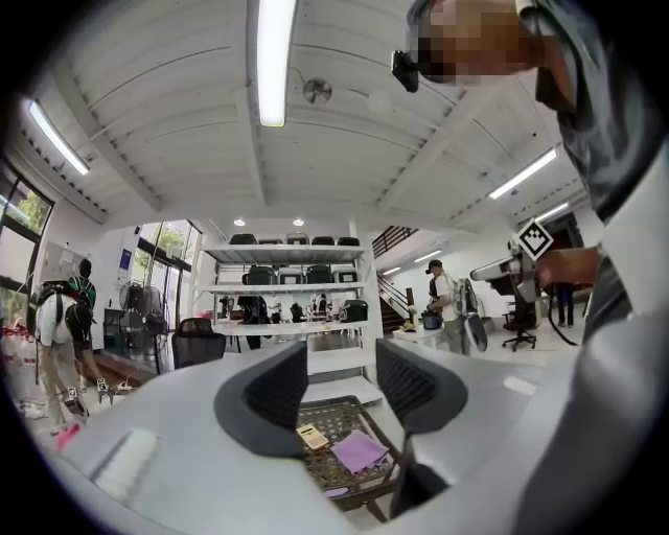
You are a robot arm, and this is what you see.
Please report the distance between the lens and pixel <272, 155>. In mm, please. 1473 mm
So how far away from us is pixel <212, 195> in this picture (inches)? 72.7 in
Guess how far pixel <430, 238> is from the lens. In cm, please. 409.8 cm
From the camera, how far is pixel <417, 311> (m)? 2.121 m
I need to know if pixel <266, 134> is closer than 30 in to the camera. no
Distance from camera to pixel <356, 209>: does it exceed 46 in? yes
